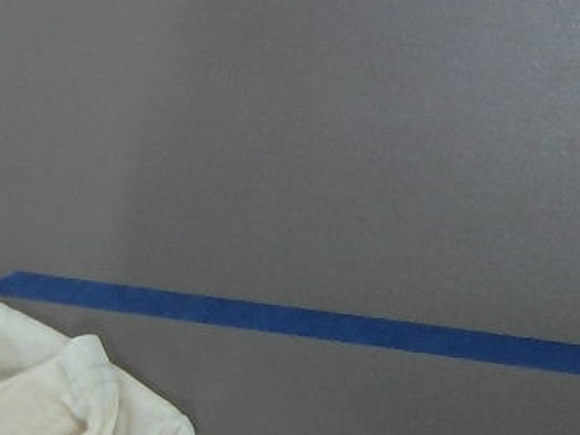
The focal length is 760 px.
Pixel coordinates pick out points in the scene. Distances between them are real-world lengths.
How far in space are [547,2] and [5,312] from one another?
23.9 cm

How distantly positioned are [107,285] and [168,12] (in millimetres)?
115

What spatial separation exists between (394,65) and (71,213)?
138mm

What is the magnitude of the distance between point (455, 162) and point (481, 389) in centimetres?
8.2

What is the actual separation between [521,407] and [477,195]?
2.98 inches

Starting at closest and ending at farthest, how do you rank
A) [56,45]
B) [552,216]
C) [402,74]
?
[552,216], [402,74], [56,45]

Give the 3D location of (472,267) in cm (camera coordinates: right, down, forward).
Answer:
(6.5, 1.8, 27.0)

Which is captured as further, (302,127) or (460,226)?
(302,127)

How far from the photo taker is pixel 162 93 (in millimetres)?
309

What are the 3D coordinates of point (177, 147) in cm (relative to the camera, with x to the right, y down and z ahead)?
(-4.4, -2.8, 30.2)

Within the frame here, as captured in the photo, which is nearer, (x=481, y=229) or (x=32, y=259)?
(x=481, y=229)

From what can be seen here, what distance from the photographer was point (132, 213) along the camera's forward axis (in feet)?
0.977

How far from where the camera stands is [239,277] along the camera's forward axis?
28.4cm

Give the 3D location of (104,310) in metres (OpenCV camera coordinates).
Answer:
(-0.068, 0.034, 0.290)

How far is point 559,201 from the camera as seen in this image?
27.1 cm

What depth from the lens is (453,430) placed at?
0.846ft

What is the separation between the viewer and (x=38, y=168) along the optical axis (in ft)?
1.014

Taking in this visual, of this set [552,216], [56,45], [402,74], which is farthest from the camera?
[56,45]

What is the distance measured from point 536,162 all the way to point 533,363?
0.239 feet

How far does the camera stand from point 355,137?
0.290 meters

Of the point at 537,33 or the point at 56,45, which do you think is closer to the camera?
the point at 537,33

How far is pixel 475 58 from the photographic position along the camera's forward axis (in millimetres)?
290

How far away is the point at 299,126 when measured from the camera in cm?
29.5
